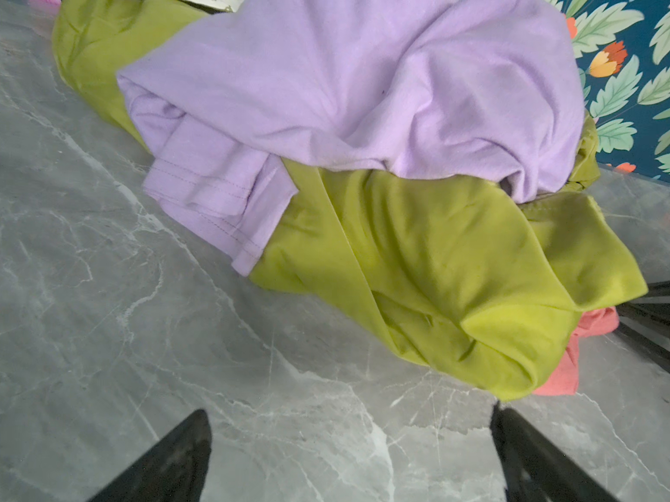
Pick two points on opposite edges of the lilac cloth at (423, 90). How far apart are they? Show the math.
Real size ~ 30.1 cm
Edge pixels: (155, 161), (572, 52)
Apparent size = sqrt((572 - 155)**2 + (161 - 52)**2) = 431 px
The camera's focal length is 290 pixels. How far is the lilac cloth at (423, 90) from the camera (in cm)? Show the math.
Depth = focal length * real size / apparent size = 290 * 30.1 / 431 = 20.3 cm
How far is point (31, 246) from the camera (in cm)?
18.7
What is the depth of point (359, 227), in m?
0.21
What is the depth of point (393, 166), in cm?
19.7
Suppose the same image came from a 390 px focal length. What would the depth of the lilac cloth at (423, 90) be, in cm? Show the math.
Depth = focal length * real size / apparent size = 390 * 30.1 / 431 = 27.2 cm
